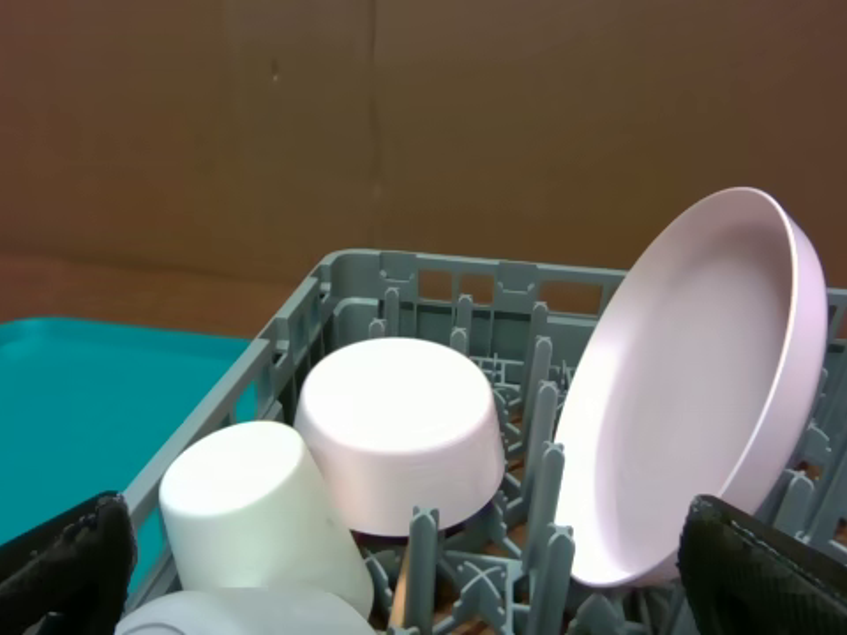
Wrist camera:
| depth at the small white cup near <258, 535> (cm) | 20.1 |
| tool-frame planar fingertip move to the small white cup near <258, 535> (cm) | left 5.2, down 8.3 |
